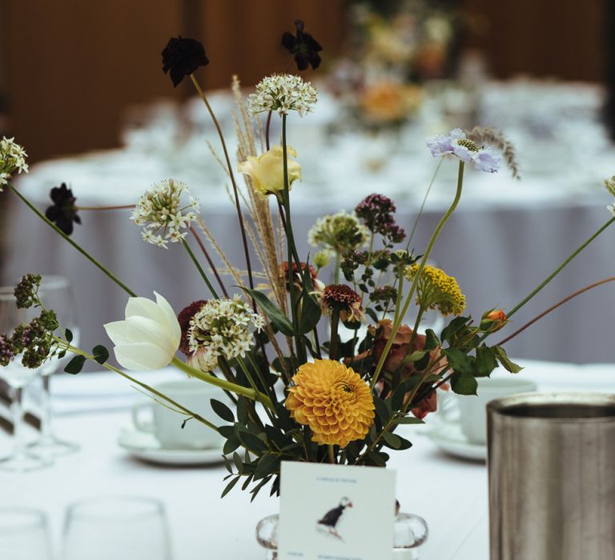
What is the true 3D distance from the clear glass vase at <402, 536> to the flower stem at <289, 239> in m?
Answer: 0.32
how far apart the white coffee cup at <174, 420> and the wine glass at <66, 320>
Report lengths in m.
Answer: 0.18
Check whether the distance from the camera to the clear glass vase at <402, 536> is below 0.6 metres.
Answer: No
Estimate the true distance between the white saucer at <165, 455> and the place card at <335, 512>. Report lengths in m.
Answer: 0.50
